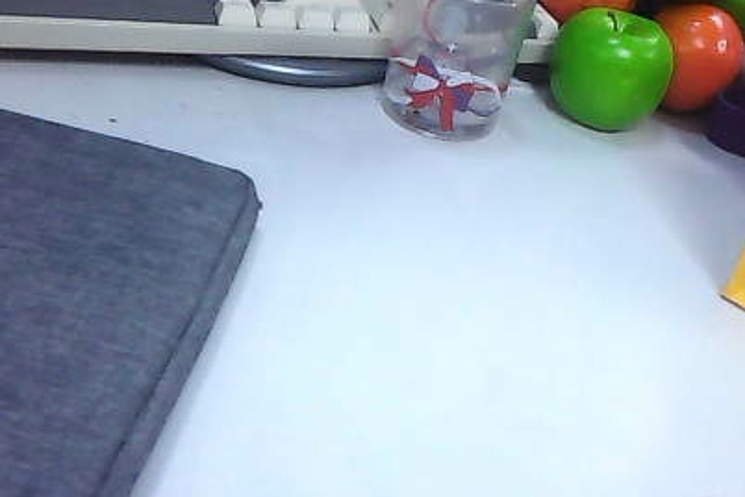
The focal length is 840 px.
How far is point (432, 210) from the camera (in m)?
0.434
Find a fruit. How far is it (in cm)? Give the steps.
Pixel: (612, 54)
Edges: (553, 50), (665, 88)
Size in the image = sqrt((665 - 553)**2 + (88 - 50)**2) = 118 px
Physical size ~ 7.8 cm
Depth = focal length * physical size / size in the image = 840 * 7.8 / 118 = 55.5 cm
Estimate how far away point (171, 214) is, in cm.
34.2
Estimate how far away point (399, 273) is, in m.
0.383
